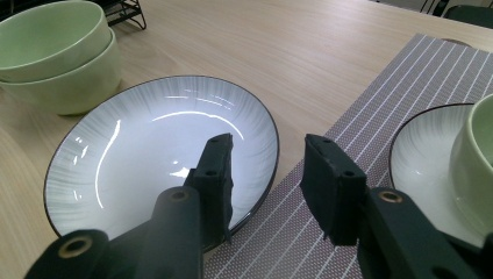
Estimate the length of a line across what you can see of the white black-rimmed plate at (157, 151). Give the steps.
True size ≈ 17.7 cm
Edges: (52, 162), (278, 149)
Size in pixels = √((278 - 52)² + (162 - 149)²) = 226 px
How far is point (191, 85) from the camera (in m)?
0.259
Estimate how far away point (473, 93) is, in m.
0.276
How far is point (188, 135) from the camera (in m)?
0.240
